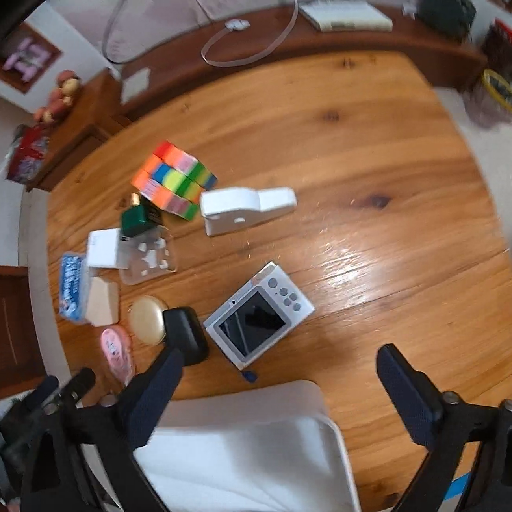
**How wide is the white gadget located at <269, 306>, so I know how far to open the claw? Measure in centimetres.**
5.5

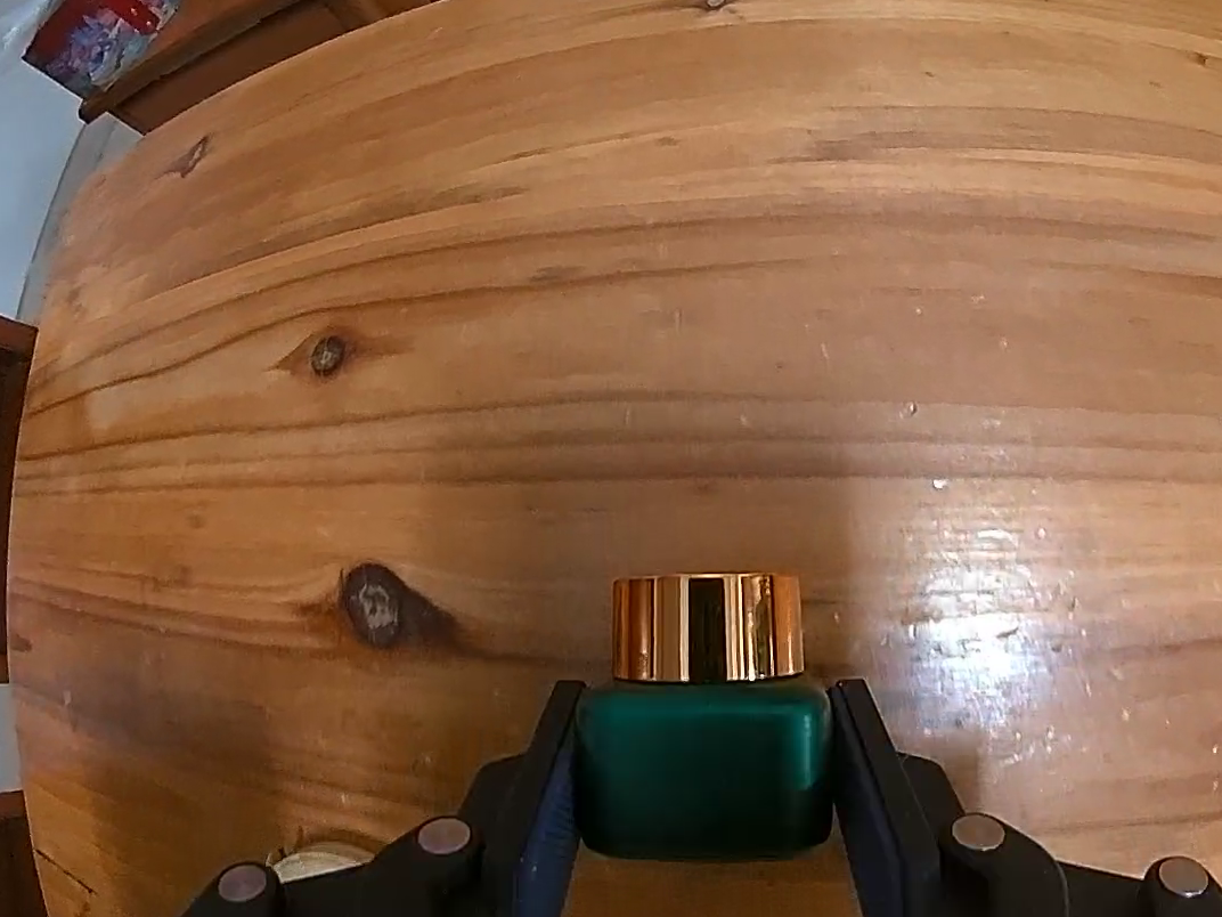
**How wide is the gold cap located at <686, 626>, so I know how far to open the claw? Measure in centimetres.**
1.4

